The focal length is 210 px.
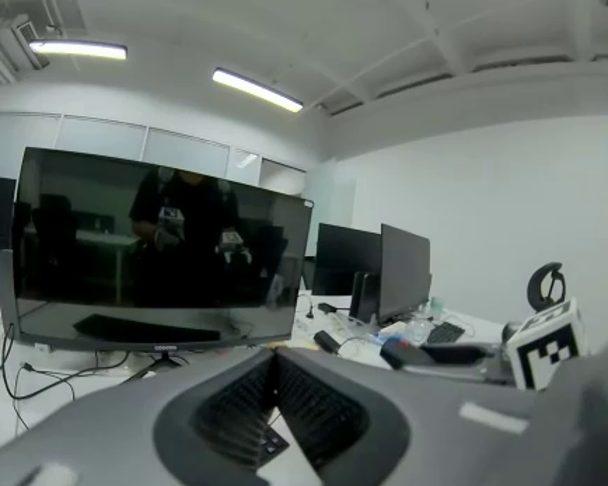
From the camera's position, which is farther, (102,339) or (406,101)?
(406,101)

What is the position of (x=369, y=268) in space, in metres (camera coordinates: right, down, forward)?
(0.376, 0.143, 1.209)

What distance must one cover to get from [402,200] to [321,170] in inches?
49.98

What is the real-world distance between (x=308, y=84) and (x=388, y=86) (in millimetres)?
1189

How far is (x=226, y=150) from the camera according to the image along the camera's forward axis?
2.648 m

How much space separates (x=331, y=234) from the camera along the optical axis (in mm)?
1059

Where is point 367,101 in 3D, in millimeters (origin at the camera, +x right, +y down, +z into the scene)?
(1018, -2109, 2850)

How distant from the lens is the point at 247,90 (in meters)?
2.057

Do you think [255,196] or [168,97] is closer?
[255,196]

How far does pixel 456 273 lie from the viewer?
2002mm

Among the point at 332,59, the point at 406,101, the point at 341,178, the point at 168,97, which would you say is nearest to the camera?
the point at 168,97

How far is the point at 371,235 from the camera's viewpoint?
122.2cm

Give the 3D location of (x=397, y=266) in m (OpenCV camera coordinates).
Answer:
(0.381, 0.095, 0.845)

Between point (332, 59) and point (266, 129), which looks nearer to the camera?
point (332, 59)

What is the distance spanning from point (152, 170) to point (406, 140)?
2.996m

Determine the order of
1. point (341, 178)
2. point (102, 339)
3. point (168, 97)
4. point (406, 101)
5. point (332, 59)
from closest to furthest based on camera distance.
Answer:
point (102, 339)
point (168, 97)
point (332, 59)
point (406, 101)
point (341, 178)

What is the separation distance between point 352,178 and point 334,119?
135.6cm

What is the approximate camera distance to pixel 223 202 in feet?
1.249

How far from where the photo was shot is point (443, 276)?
2.096 m

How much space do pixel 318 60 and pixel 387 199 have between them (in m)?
1.986

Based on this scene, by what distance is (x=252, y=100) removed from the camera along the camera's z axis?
2.776m

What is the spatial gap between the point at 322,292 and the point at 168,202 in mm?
852

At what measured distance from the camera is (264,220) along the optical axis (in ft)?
1.441
